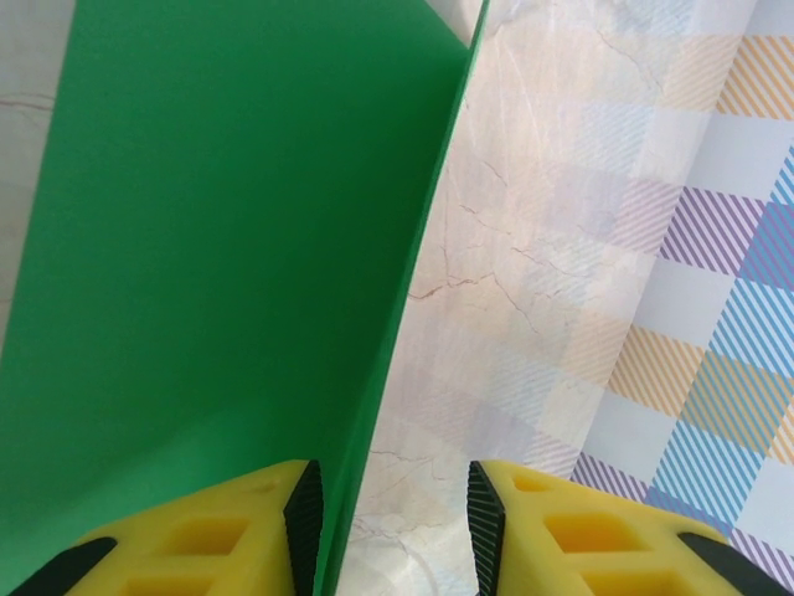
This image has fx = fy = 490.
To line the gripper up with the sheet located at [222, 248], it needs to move 3.4cm to the left.
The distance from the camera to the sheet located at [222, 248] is 9.6cm.
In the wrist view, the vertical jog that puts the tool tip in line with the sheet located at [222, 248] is 3.9cm up.
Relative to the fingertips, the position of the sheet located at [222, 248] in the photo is higher.
